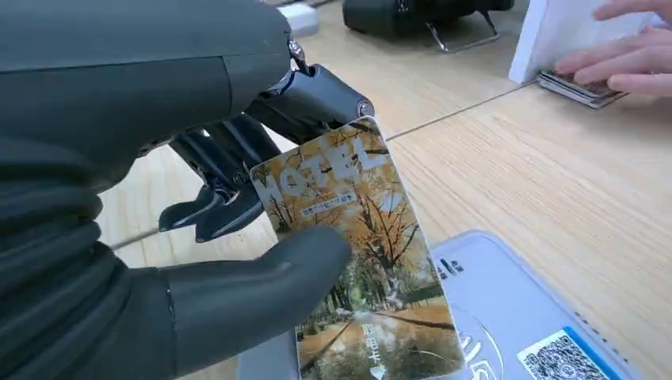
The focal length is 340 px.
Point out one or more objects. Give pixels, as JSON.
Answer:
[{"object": "card", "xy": [357, 253]}]

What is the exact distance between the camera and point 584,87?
29.6cm
